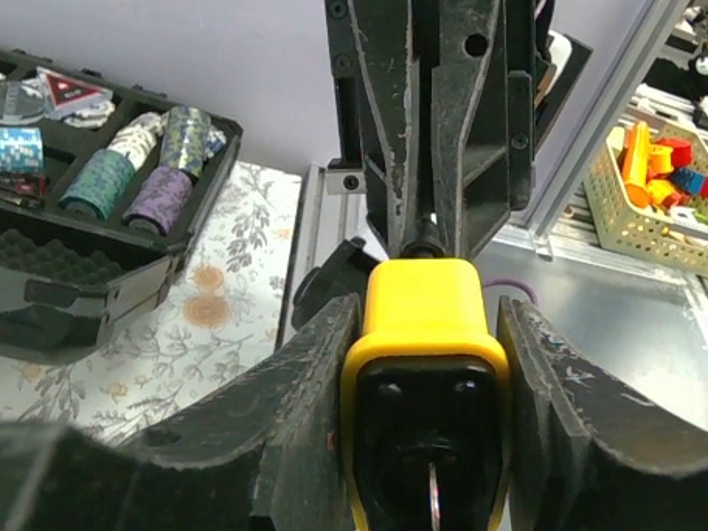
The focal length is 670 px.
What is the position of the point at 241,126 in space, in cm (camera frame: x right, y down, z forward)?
(-11.8, -15.0, 73.3)

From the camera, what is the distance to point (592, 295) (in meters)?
0.78

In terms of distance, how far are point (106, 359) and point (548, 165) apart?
522 mm

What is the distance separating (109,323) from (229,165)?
13.44 inches

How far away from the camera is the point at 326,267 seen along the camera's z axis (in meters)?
0.49

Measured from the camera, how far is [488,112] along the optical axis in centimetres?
22.5

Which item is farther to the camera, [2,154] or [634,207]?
[634,207]

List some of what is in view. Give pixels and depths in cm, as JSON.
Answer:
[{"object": "shiny metal key", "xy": [433, 503], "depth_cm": 10.3}]

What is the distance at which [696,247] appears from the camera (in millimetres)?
839

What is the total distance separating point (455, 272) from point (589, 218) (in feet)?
2.74

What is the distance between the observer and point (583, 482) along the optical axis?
0.07 meters

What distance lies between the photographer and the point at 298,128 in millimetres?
782

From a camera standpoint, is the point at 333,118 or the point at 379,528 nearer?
the point at 379,528

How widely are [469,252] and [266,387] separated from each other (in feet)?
0.42

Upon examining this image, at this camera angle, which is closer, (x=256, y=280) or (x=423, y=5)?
(x=423, y=5)

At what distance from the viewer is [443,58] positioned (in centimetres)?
19.9

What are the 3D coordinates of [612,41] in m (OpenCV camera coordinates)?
(0.280, -0.244, 0.683)

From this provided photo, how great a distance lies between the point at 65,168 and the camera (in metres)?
0.64
